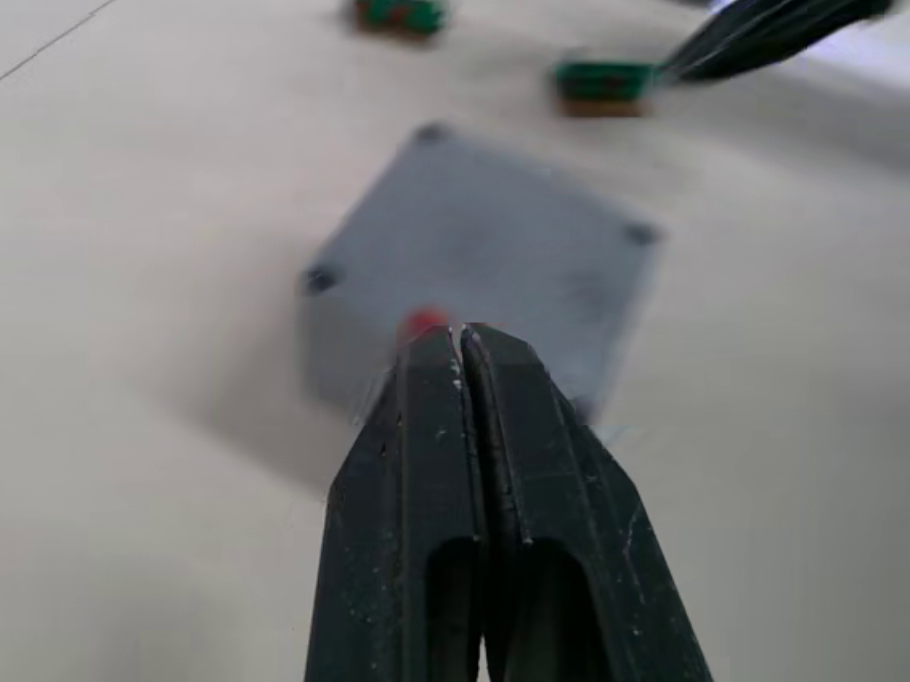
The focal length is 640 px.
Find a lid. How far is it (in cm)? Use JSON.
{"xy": [503, 241], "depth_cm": 17.1}
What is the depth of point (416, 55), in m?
0.303
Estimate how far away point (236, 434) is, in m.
0.182
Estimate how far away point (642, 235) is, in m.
0.181
